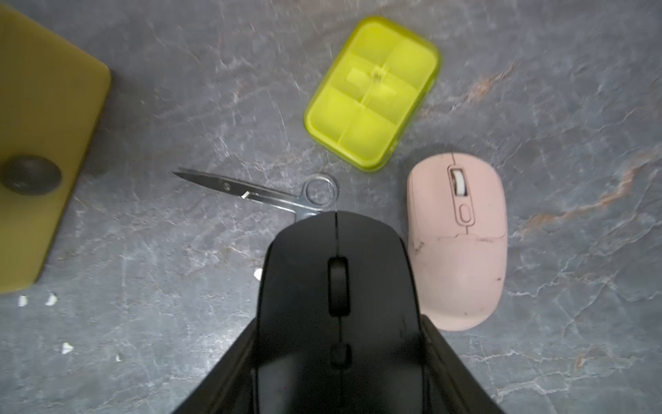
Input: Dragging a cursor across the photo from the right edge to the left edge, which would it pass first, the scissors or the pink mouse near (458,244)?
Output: the pink mouse
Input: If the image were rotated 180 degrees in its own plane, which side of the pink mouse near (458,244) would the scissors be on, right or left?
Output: right
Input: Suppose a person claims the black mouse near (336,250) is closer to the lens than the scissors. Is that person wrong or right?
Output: right
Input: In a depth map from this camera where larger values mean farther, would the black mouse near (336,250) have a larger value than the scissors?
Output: no
